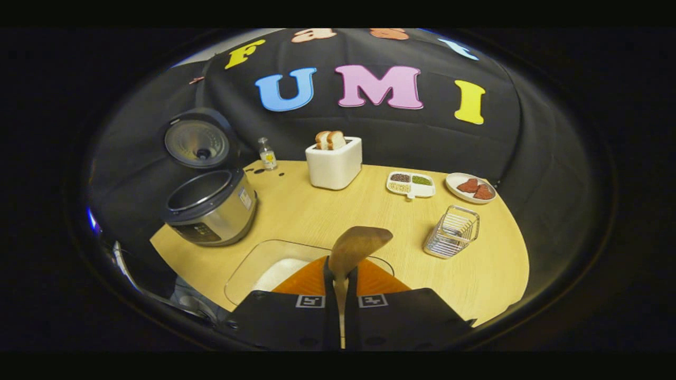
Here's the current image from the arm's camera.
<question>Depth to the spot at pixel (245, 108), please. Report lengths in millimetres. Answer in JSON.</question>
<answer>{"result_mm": 614}</answer>
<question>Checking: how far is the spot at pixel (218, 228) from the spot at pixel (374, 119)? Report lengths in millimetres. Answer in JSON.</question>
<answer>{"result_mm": 709}</answer>
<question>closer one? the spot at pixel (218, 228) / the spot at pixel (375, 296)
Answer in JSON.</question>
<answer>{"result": "spot at pixel (375, 296)"}</answer>
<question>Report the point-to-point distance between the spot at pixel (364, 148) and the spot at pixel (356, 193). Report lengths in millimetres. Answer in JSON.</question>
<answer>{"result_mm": 337}</answer>
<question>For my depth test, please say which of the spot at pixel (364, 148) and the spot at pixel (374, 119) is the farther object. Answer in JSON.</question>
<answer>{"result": "spot at pixel (364, 148)"}</answer>
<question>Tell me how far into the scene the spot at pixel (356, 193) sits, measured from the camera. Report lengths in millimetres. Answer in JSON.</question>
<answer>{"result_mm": 492}</answer>
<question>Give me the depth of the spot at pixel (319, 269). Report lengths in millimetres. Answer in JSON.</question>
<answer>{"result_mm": 117}</answer>
